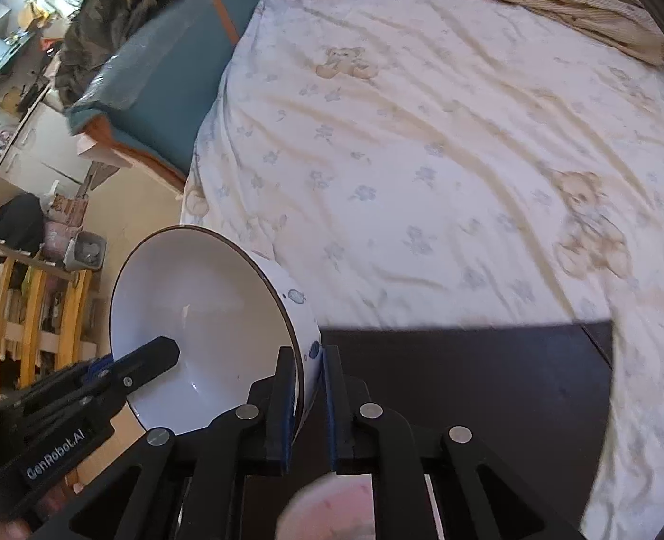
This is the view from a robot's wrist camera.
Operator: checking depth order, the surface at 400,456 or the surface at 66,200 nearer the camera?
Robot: the surface at 400,456
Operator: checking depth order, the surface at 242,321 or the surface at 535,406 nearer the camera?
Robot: the surface at 242,321
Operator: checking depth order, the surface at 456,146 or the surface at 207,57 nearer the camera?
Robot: the surface at 456,146
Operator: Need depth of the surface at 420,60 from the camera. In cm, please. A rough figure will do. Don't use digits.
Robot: thirty-five centimetres
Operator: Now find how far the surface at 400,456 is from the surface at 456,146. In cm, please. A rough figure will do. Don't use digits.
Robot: thirty-three centimetres
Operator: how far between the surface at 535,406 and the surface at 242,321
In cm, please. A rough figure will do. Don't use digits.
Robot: twenty-six centimetres
